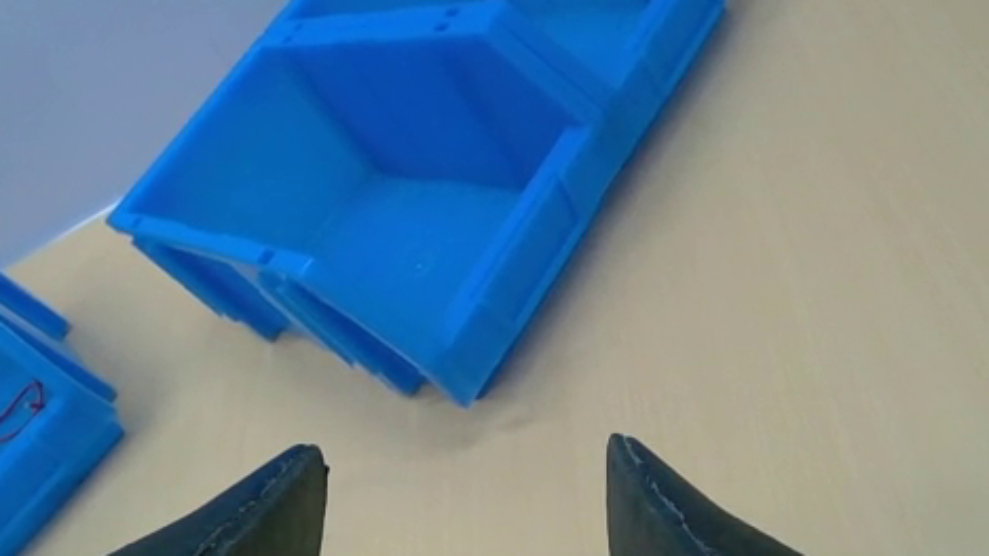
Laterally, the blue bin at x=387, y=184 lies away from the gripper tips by 62 millimetres to the left.
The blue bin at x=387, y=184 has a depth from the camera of 551 millimetres.
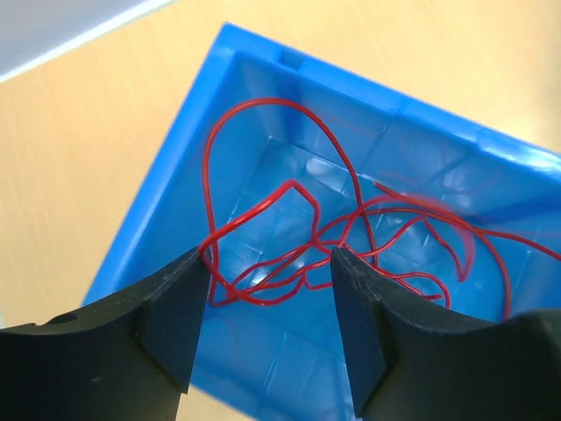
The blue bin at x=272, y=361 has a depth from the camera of 213 millimetres.
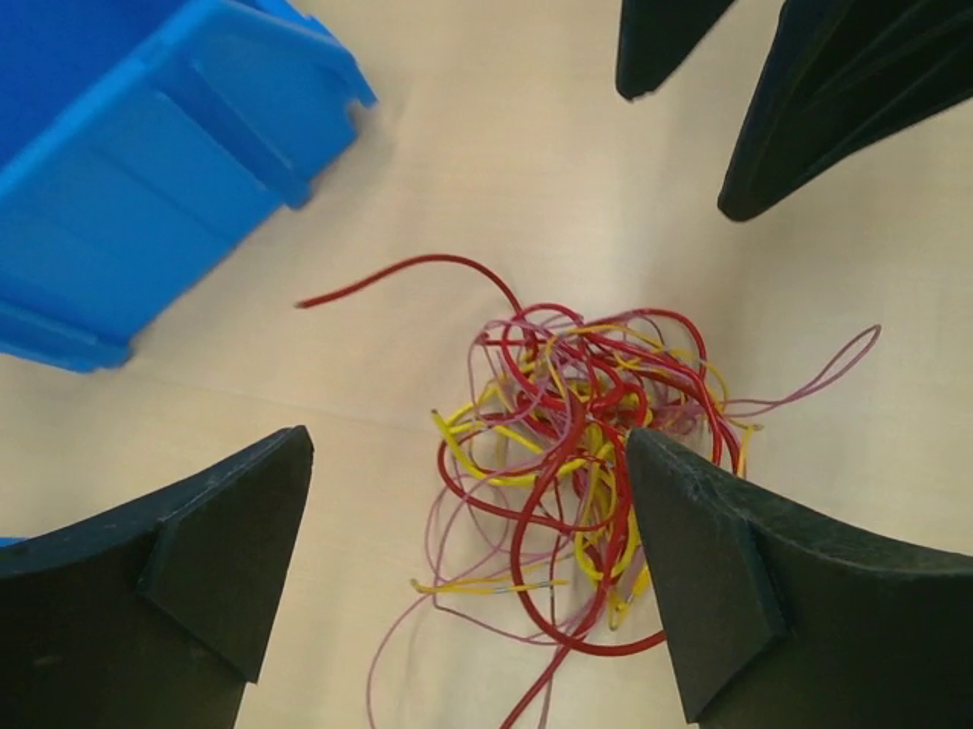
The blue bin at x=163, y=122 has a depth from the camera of 248 millimetres.
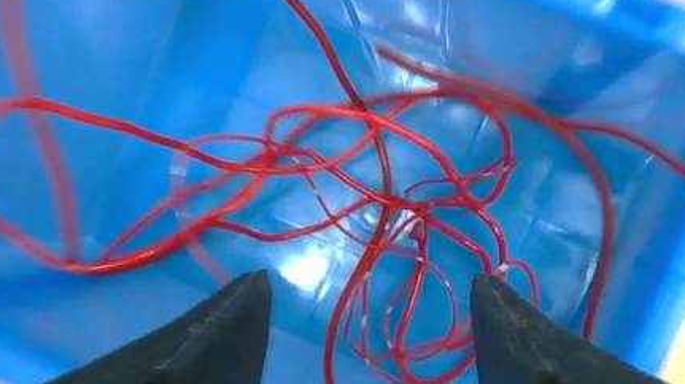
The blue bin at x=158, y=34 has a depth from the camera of 247 millimetres.
